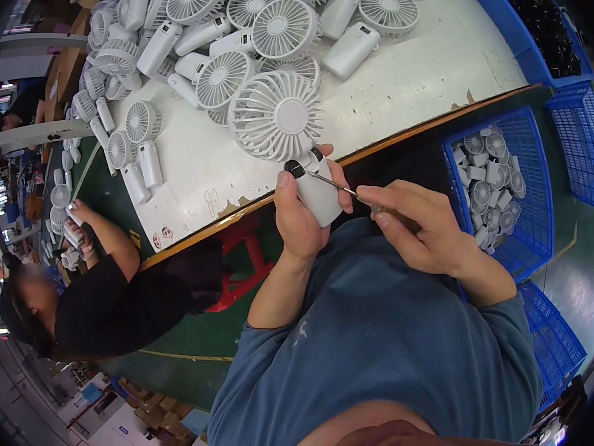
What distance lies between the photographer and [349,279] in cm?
35.3

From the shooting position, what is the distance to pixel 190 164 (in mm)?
380

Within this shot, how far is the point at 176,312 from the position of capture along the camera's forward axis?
2.089 feet

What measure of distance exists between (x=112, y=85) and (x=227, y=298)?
2.882ft

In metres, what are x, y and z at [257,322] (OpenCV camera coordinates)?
(-0.067, 0.171, 0.363)

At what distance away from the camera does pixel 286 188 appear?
0.705 ft

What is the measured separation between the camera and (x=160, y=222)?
1.444 ft

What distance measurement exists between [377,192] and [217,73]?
0.233 meters

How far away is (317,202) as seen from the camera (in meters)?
0.247

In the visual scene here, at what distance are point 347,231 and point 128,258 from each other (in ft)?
1.849

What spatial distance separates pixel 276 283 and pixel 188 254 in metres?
0.482

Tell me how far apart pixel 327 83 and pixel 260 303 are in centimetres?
35.8

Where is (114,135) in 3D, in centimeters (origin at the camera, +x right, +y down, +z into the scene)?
(-40.5, -19.5, 36.3)

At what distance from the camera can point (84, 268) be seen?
597mm

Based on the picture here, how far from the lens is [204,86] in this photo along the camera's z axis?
9.33 inches

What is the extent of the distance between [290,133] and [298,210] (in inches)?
3.11

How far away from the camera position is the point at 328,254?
16.83 inches

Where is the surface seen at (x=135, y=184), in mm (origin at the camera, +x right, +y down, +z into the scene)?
(-344, -81, 395)
